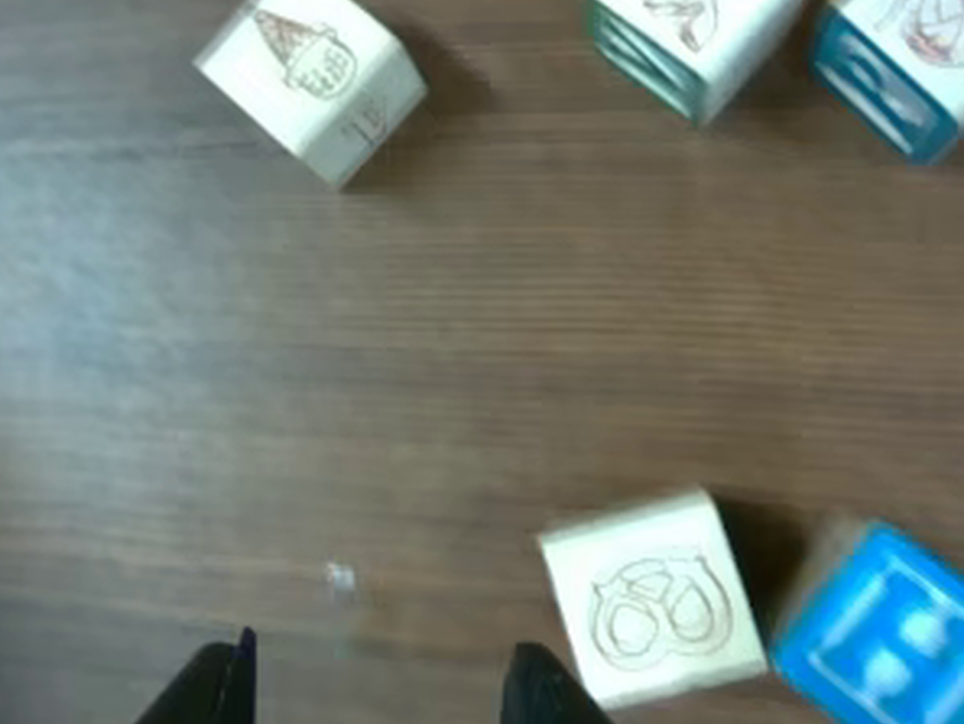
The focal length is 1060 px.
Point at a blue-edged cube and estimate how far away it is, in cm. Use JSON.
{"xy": [900, 647], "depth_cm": 16.8}
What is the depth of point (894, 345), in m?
0.201
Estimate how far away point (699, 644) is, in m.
0.174
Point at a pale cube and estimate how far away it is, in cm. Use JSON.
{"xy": [303, 60], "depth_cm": 20.4}
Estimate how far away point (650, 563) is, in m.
0.177
